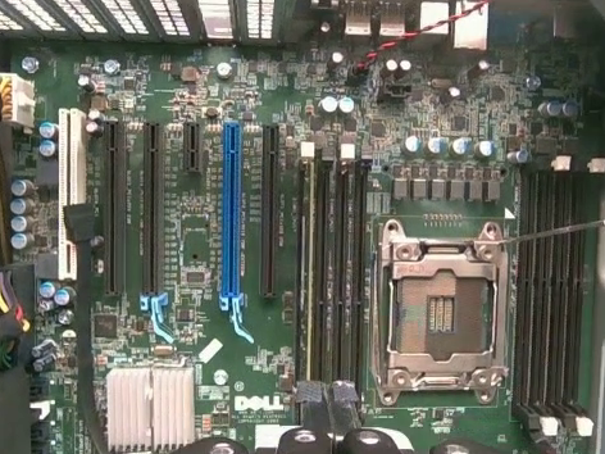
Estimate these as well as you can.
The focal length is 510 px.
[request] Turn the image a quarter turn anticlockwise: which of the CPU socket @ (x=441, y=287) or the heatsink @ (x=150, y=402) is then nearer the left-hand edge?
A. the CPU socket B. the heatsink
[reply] A
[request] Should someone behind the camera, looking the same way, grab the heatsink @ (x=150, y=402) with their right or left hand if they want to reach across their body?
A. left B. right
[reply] B
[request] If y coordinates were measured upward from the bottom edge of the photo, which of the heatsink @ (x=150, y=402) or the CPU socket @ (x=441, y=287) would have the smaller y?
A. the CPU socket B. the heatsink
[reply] B
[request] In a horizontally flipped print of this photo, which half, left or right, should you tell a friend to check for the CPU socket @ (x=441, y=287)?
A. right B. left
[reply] B
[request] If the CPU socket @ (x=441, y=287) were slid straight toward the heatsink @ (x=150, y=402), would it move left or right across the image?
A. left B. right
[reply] A
